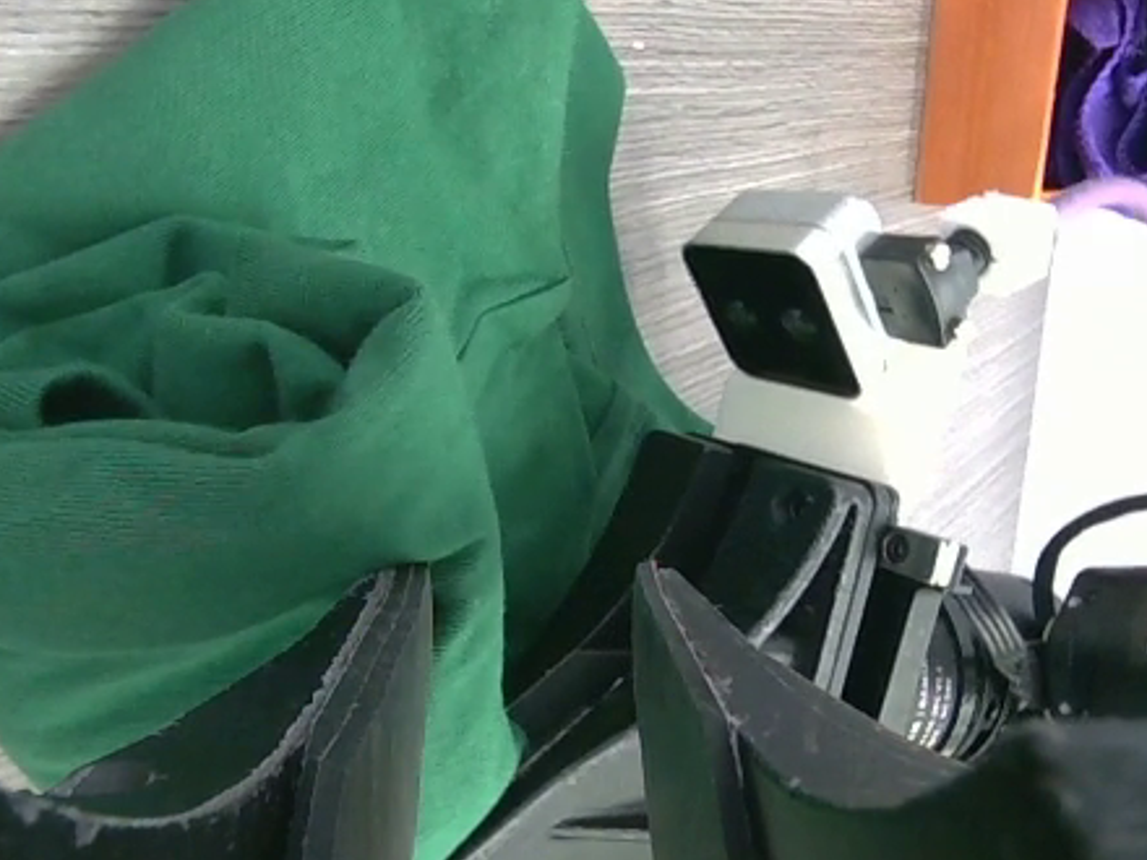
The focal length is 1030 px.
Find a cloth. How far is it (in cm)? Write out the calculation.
Pixel: (269, 329)
Edges: (96, 77), (505, 650)
Size in pixels = √((505 − 96)² + (650 − 77)²) = 704 px
True size ≈ 11.2 cm
Depth = focal length × true size / size in pixels = 1030 × 11.2 / 704 = 16.4 cm
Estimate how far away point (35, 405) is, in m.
0.133
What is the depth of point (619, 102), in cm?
25.8
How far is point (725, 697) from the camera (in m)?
0.093
